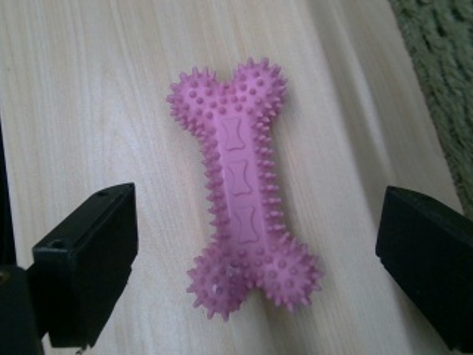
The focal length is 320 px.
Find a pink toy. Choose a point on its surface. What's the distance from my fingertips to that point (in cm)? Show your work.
Where the fingertips would meet: pixel (251, 196), depth: about 11.2 cm
Pink toy: pixel (254, 256), depth: about 13.5 cm
Ahead = object depth - fingertip depth = 13.5 - 11.2 = 2.3 cm
Right of the fingertips: about 0.4 cm
Down from the fingertips: about 2.7 cm
Straight-line distance = sqrt(ahead^2 + right^2 + down^2) = sqrt(2.3^2 + 0.4^2 + 2.7^2) = 3.6 cm
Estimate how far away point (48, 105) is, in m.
0.190
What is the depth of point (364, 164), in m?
0.166
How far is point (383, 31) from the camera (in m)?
0.177
